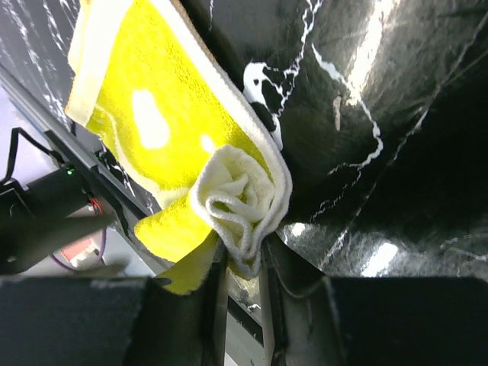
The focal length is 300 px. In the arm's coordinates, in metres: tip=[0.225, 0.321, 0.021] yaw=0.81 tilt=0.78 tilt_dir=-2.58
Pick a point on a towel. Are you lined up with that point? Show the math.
Towel: pixel (151, 91)
Going straight down, the gripper lands at: (260, 211)
Offset right in the image ≈ -0.059 m
Offset up in the image ≈ 0.053 m
Image right, in the arm's axes = (cos(yaw), sin(yaw)) = (cos(0.81), sin(0.81)) = (0.689, 0.724)
Image up, in the arm's axes = (-sin(yaw), cos(yaw)) = (-0.724, 0.689)
Move = offset right × image right + offset up × image up = -0.059 × (0.689, 0.724) + 0.053 × (-0.724, 0.689) = (-0.079, -0.006) m
Target = tip + move = (0.225, 0.321) + (-0.079, -0.006) = (0.146, 0.315) m
Length of the move = √((-0.079)² + (-0.006)²) = 0.079 m
Lined up (within 0.02 m)? 0.079 ≥ 0.02, so no
